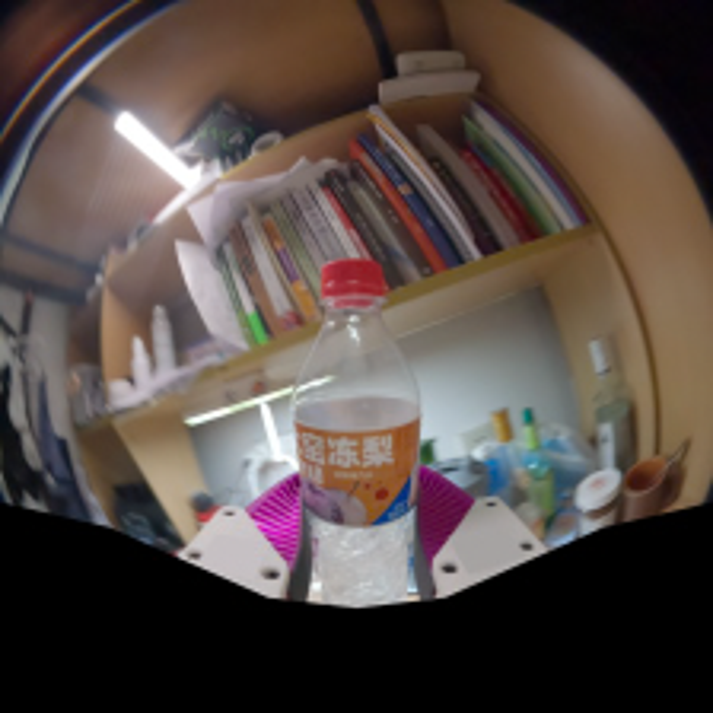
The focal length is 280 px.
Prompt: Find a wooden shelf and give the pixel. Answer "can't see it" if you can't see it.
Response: 479,281

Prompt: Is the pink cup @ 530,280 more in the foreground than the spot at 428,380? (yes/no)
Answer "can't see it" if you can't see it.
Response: can't see it

